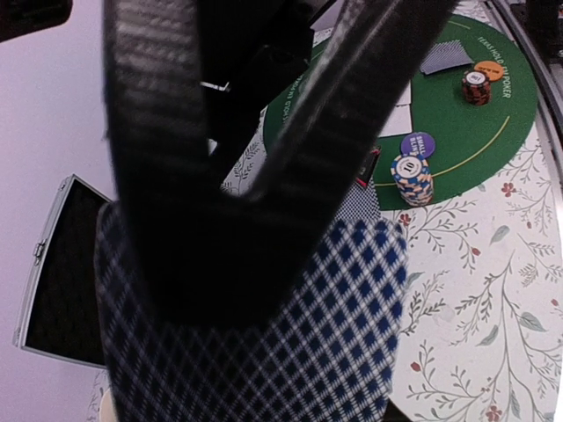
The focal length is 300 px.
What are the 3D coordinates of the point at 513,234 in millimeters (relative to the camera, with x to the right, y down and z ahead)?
(246, 29, 249)

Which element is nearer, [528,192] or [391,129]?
[528,192]

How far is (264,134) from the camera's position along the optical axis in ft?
1.745

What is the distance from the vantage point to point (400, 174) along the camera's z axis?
0.971 ft

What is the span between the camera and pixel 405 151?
361 millimetres

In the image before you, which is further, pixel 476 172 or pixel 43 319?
pixel 476 172

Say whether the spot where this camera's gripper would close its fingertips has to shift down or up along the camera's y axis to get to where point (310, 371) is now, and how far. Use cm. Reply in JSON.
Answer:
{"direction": "up", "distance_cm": 2.0}

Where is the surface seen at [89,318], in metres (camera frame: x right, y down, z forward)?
(-0.219, 0.129, 0.283)

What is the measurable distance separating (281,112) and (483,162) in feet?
1.179

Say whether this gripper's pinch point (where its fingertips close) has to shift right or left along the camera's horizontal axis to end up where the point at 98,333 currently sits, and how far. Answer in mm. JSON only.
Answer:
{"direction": "left", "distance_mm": 212}

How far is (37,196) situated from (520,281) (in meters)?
0.692

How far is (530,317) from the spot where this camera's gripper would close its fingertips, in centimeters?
26.9

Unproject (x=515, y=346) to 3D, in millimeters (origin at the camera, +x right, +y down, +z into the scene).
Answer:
(222, 131, 199)

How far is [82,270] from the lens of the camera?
11.47 inches

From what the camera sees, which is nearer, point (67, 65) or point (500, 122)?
point (500, 122)

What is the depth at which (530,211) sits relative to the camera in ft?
0.808

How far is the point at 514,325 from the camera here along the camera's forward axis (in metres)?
0.210

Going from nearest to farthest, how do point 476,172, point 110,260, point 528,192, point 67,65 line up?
point 110,260
point 528,192
point 476,172
point 67,65

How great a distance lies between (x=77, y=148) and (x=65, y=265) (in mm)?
305

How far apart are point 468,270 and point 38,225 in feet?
2.077

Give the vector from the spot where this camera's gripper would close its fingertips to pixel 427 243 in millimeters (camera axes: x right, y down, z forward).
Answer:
(162, -12, 205)

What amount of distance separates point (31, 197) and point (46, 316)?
28.5cm

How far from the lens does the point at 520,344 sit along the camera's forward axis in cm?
19.8

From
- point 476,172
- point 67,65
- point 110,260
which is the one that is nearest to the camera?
point 110,260

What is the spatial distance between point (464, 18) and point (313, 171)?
638 mm

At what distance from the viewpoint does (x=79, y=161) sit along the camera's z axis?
479 mm

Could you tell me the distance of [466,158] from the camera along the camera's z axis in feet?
1.030
